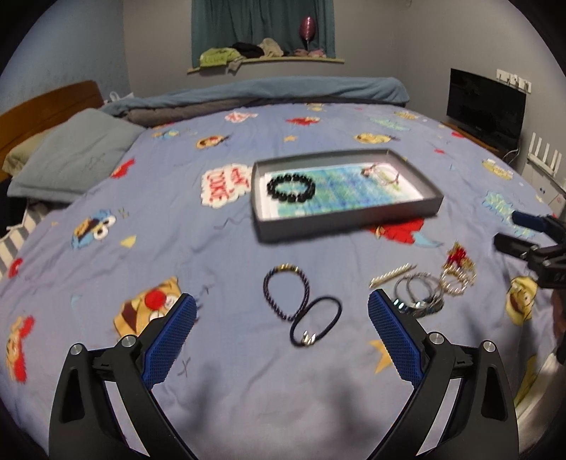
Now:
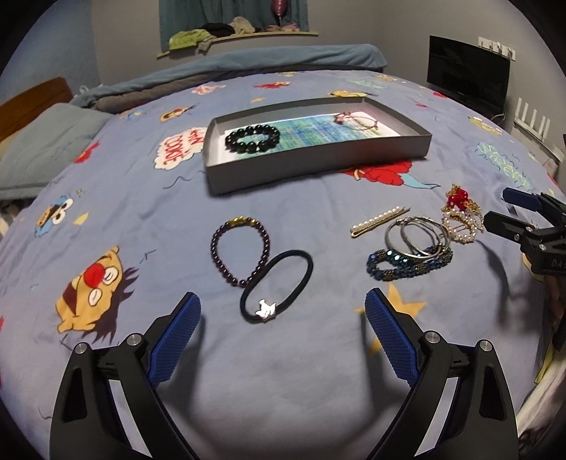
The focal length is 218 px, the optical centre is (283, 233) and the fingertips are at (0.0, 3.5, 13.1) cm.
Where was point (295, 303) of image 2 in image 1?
[328, 334]
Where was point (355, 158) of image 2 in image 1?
[378, 217]
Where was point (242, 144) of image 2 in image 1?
[283, 195]
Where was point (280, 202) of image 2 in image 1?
[317, 255]
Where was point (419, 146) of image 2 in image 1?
[432, 206]
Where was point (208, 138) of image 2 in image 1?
[253, 184]
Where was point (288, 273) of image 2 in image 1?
[323, 313]
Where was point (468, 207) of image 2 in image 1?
[464, 265]
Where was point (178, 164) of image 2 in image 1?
[224, 203]
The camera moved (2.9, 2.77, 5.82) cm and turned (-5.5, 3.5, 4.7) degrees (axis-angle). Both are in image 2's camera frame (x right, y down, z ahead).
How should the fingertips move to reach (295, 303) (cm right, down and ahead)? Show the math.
Match in image 1: (328, 334)
Lens distortion: too large to triangulate
Depth by eye ≈ 13.6 cm
Right of the camera = (x - centre x) * depth / focal length = (295 - 283) * 13.6 / 218 = 0.7 cm
Down from the camera = (y - centre y) * depth / focal length = (303 - 233) * 13.6 / 218 = 4.4 cm
From the fingertips = (right, down, depth) - fingertips = (0.7, 4.4, 13.6) - (0.0, 3.5, 13.1) = (0.7, 0.9, 0.5) cm
Would the fingertips close on that exact spot? maybe
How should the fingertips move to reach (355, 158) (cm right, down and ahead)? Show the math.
Match in image 1: (378, 217)
Lens distortion: too large to triangulate
Depth by eye ≈ 22.8 cm
Right of the camera ≈ 8.2 cm
Down from the camera ≈ -8.6 cm
From the fingertips = (right, down, depth) - fingertips = (8.2, -8.6, 22.8) - (0.0, 3.5, 13.1) = (8.2, -12.1, 9.7) cm
Would the fingertips close on that exact spot? no
